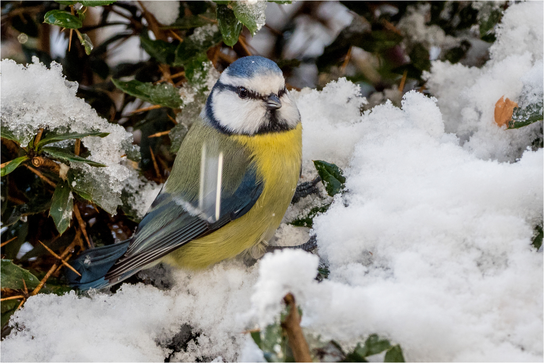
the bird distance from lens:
20.5 cm.
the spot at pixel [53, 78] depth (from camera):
19.9 cm.
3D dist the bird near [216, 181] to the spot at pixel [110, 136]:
4.1 cm.
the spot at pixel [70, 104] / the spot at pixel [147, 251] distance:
5.6 cm.
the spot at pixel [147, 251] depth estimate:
20.0 cm.
